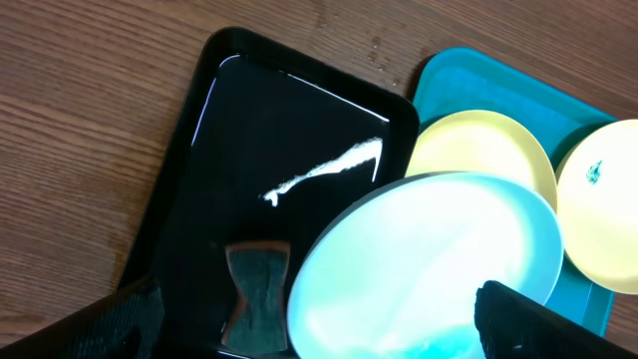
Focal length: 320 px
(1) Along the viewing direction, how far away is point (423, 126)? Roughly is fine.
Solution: The depth is 32 cm.
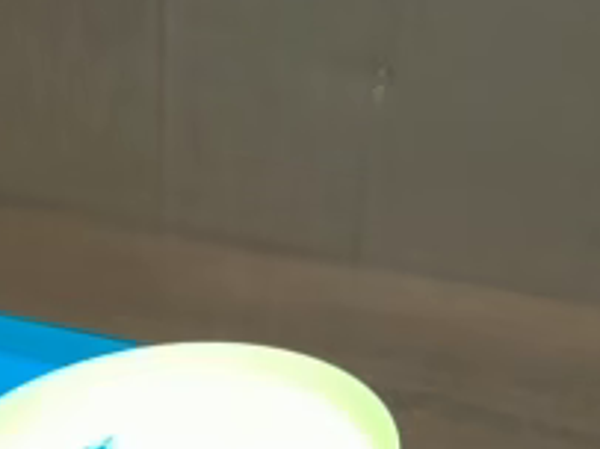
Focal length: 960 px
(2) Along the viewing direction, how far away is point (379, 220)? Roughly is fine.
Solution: The depth is 64 cm.
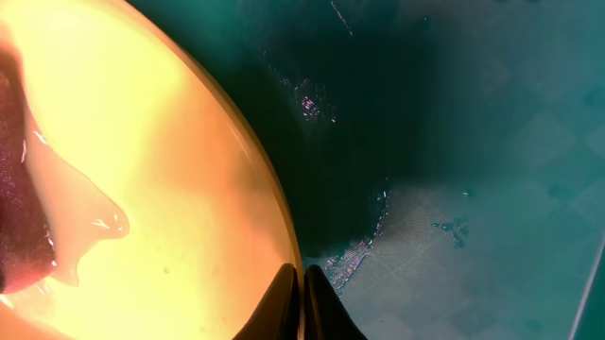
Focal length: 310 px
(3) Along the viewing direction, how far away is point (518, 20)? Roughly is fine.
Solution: The depth is 7 cm.
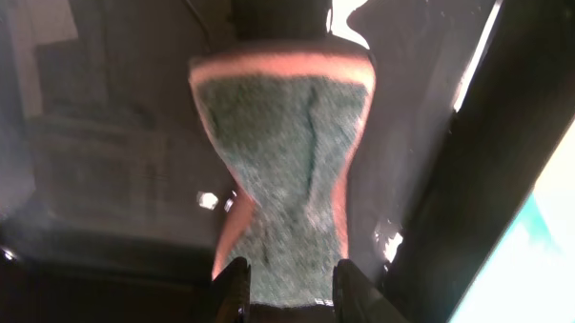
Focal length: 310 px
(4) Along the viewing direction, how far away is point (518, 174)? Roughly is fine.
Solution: The depth is 9 cm.
